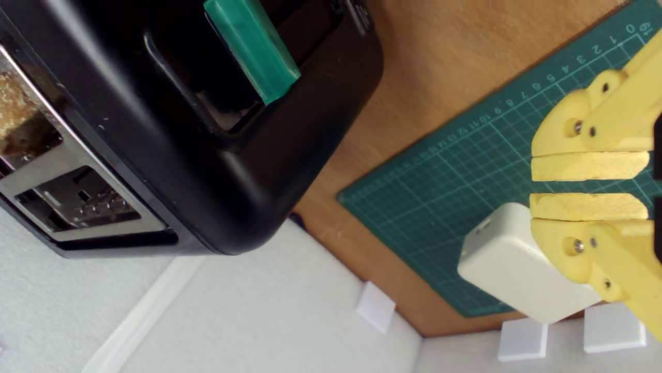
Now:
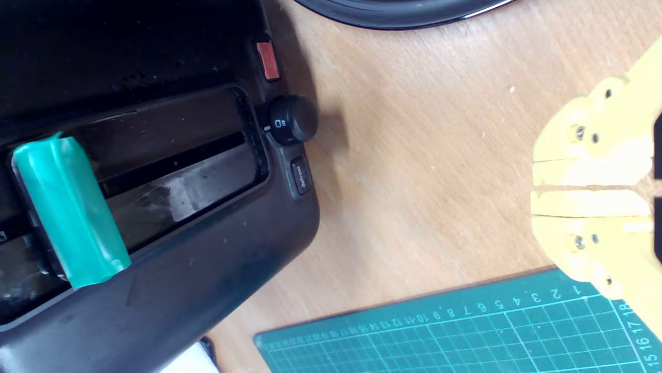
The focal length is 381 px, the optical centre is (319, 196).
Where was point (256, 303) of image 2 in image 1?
[332, 165]
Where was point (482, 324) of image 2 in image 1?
[539, 99]
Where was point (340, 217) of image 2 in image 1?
[396, 54]
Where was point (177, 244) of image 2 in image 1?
[304, 76]
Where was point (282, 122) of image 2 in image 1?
out of view
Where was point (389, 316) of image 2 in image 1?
[455, 128]
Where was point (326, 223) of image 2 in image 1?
[387, 64]
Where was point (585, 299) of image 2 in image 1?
[621, 43]
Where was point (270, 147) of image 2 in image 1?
out of view
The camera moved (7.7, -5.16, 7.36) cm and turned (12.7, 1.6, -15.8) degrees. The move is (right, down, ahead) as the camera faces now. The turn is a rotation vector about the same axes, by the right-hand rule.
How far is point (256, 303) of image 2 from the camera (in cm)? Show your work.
Same point in image 1: (332, 165)
Lens distortion: small
Corrected for the turn = (332, 165) rotated by (-12.7, -1.6, 15.8) degrees = (318, 252)
Shift in x = 318 - 256 = 62 px
Pixels from centre = 318 - 319 = -1 px
Depth = (focal length * move right - pixels from centre * move ahead) / shift = (381 * 7.7 - (-1) * 7.36) / 62 = (2933.7 - (-7.36)) / 62 = 2941.06 / 62 = 47.4 cm
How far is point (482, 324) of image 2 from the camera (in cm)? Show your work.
Same point in image 1: (539, 99)
Lens distortion: small
Corrected for the turn = (539, 99) rotated by (-12.7, -1.6, 15.8) degrees = (528, 245)
Shift in y = 245 - 324 = -79 px
Pixels from centre = 245 - 196 = 49 px
Depth = (focal length * move down - pixels from centre * move ahead) / shift = (381 * (-5.16) - 49 * 7.36) / (-79) = (-1965.96 - 360.64) / (-79) = -2326.6 / (-79) = 29.5 cm
